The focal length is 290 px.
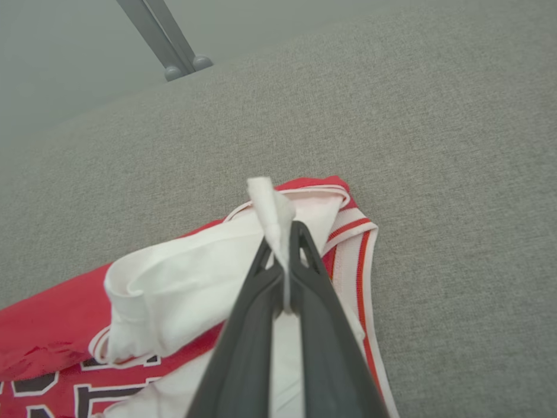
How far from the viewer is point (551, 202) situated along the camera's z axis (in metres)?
0.160

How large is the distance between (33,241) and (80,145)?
0.116m

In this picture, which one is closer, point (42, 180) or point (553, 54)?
point (553, 54)

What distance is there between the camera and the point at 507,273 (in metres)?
0.150

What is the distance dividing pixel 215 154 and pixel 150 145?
7.9 cm

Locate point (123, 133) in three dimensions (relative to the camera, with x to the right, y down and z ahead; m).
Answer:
(-0.162, -0.079, 0.302)

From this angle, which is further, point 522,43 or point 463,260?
point 522,43

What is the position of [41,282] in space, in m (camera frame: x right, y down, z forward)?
(-0.191, 0.059, 0.229)

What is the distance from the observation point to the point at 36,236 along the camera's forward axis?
0.259 m

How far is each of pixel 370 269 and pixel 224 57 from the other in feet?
1.961

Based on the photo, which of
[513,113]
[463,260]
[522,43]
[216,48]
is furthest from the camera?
[216,48]

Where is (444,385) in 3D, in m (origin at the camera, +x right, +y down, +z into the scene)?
(0.078, 0.083, 0.136)

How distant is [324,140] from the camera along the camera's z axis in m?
0.221

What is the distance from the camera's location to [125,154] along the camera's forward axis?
28.0cm

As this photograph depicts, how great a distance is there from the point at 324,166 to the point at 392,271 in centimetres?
8.5

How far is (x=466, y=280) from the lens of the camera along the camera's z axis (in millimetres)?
153

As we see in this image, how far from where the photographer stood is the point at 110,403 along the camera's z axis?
0.170m

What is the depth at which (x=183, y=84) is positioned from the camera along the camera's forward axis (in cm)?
32.5

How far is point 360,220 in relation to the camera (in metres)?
0.177

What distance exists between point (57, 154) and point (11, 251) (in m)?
0.119

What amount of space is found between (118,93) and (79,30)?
14.4cm

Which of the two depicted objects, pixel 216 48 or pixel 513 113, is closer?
pixel 513 113

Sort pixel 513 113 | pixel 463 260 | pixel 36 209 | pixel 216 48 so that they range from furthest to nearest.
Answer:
1. pixel 216 48
2. pixel 36 209
3. pixel 513 113
4. pixel 463 260
